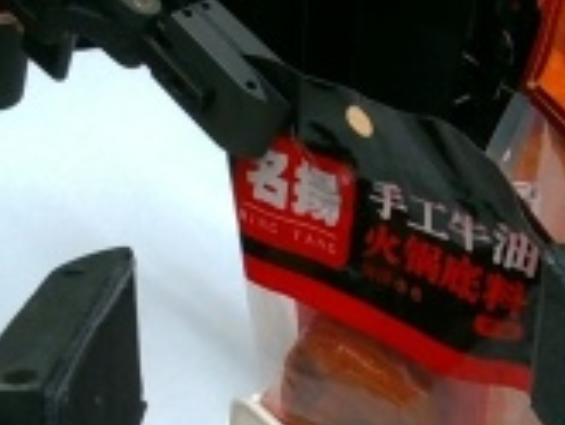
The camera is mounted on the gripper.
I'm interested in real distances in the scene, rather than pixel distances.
I want to know how far the spot at (422, 87) is from the spot at (327, 371).
Around 167.1 cm, point to point.
The smaller packet located at (392, 334) is how far from the camera?
Roughly 19.6 cm from the viewpoint.
For the spot at (422, 87) and the spot at (518, 313), how much farther from the camera is the first?
My estimate is 165.3 cm.
Please determine whether the spot at (327, 371) is closer to the camera than the spot at (97, 306).
No.
the spot at (330, 73) vs the spot at (542, 176), which is further away
the spot at (330, 73)
How far is it from the spot at (49, 406) over to the smaller packet located at (392, 334)?
Roughly 14.5 cm in a straight line.
Give the 3D distance separating the spot at (518, 313) and the spot at (542, 176).
Roughly 13.3 cm in a straight line.
Quick one: depth of the spot at (49, 406)?
That's 6.1 cm.
